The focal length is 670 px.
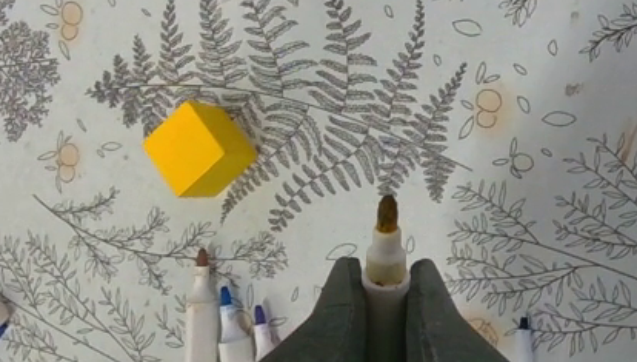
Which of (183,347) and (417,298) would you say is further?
(183,347)

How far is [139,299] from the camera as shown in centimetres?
28.0

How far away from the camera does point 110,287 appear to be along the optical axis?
0.935 feet

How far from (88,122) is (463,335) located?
232 mm

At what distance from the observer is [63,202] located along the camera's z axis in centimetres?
29.5

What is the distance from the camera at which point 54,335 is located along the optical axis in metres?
0.296

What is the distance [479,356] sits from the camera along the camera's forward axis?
0.288 ft

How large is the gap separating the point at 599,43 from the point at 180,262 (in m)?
0.177

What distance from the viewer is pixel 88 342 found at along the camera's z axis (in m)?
0.289

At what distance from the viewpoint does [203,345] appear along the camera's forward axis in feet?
0.848

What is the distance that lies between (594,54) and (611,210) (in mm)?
52

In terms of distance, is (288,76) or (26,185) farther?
(26,185)

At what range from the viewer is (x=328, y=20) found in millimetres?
250

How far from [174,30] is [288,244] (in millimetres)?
98

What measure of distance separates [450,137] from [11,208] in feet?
0.644

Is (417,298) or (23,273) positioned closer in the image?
(417,298)

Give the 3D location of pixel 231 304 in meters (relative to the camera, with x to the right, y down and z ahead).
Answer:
(-0.032, 0.047, 0.257)

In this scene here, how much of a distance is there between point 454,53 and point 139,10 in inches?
5.25

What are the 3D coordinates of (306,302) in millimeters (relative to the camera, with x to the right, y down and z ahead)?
(-4, 46, 251)

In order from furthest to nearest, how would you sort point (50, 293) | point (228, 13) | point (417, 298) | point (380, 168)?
point (50, 293)
point (228, 13)
point (380, 168)
point (417, 298)

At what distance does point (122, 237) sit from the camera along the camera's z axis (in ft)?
0.930

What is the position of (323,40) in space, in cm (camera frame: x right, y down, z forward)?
(0.3, -5.2, 25.1)

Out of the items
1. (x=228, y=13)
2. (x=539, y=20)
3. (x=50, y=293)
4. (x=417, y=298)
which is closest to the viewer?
(x=417, y=298)
